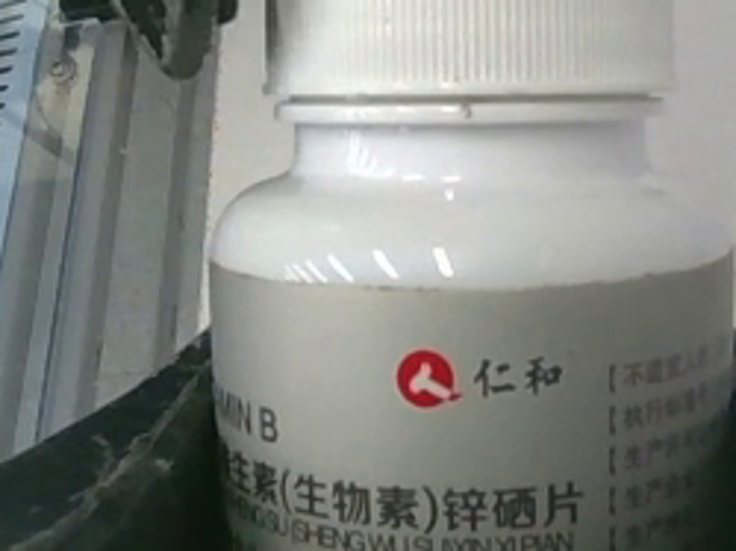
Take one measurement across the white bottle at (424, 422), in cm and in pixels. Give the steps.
Physical size ≈ 4.6 cm
Edges: (219, 422), (728, 422)
Apparent size = 728 − 219 = 509 px
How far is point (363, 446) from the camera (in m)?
0.090
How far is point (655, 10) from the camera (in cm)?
10.3
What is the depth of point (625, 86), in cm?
9.8
